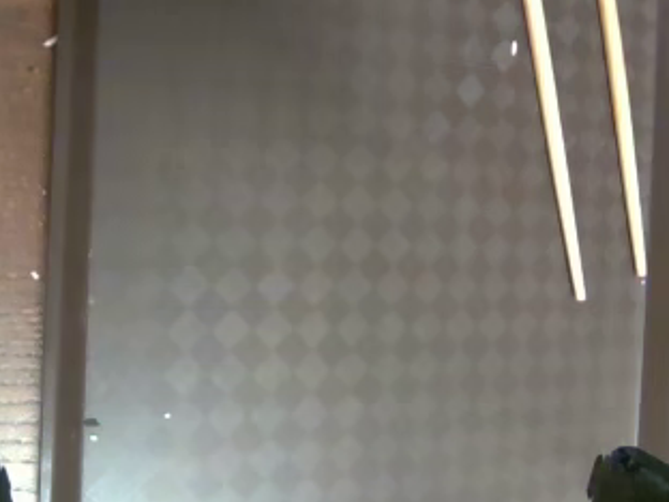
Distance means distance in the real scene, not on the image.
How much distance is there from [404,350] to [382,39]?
0.135 m

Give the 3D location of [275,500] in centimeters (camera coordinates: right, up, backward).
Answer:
(-2.5, -10.3, -28.7)

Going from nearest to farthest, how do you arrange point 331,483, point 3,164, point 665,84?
point 3,164 < point 331,483 < point 665,84

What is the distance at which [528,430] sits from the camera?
33.6cm

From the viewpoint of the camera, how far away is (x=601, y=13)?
1.118ft

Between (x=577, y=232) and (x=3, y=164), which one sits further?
(x=577, y=232)

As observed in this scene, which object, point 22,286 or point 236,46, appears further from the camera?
point 236,46

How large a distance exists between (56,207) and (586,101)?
246 millimetres

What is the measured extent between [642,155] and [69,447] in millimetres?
295

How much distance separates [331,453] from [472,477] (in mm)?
73

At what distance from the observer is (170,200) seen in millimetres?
266

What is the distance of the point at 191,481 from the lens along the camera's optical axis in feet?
0.895

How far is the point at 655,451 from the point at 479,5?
23.6 centimetres

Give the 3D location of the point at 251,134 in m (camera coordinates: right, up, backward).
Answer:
(-0.033, 0.047, -0.277)

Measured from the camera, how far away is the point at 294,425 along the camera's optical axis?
290 mm

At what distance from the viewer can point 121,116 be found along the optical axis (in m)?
0.257

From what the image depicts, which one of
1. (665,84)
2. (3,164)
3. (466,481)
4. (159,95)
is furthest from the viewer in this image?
(665,84)

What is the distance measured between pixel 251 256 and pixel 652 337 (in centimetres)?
21.3

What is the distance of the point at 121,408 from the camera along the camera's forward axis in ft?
0.857

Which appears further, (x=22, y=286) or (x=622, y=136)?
(x=622, y=136)

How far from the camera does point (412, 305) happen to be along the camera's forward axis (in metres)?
0.309

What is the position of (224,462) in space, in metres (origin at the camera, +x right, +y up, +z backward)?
(-0.045, -0.084, -0.278)

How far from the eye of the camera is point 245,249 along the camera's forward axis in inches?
10.96
